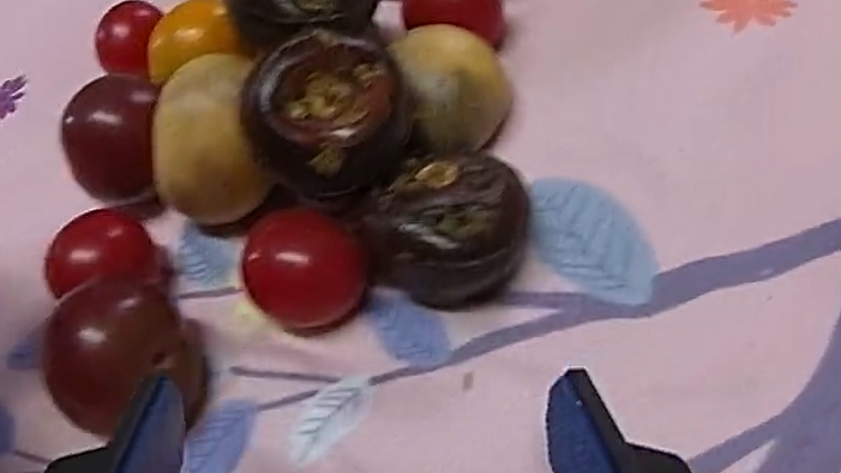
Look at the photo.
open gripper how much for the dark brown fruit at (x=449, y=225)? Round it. 0.04 m
